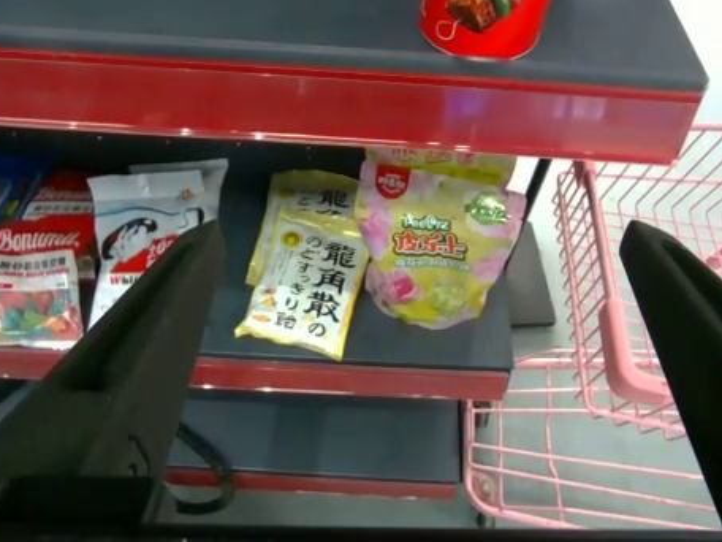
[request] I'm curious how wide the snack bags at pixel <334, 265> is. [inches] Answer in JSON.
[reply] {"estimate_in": 4.5}
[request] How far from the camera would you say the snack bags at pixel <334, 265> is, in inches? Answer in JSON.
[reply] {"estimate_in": 25.5}
